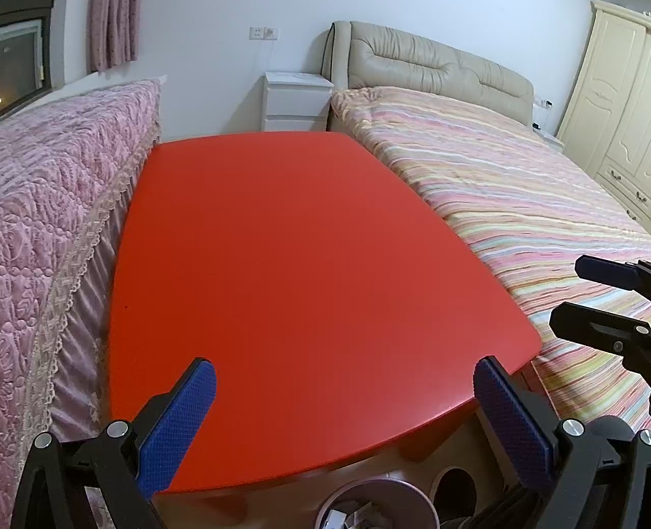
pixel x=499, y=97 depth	1759 mm
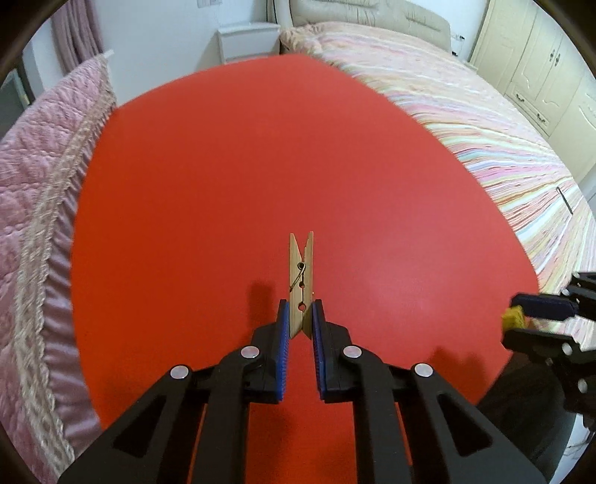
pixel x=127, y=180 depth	218 mm
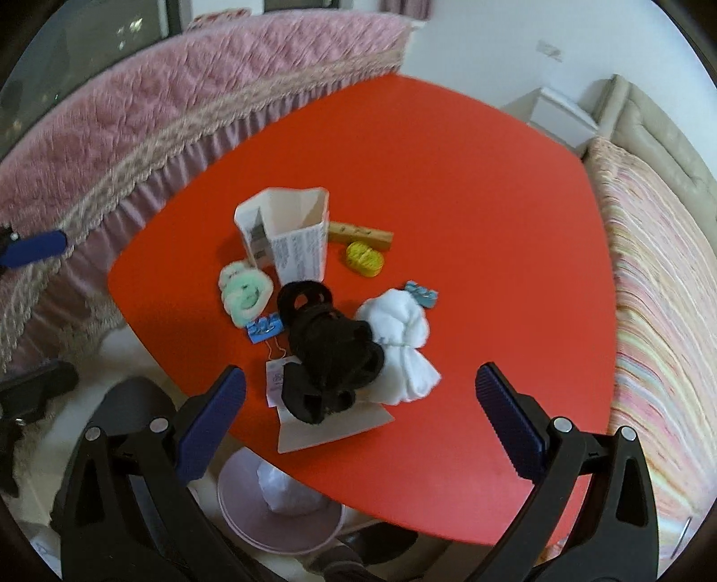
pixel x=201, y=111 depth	259 mm
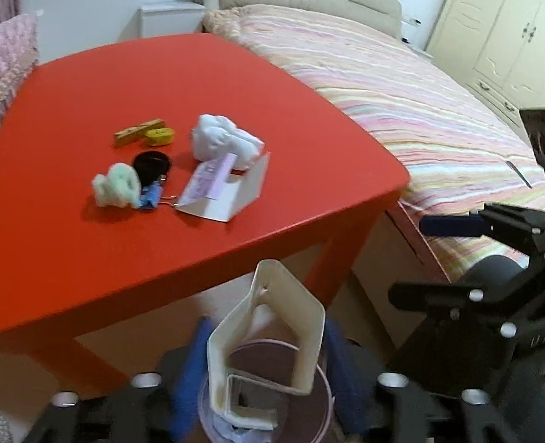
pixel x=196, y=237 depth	221 mm
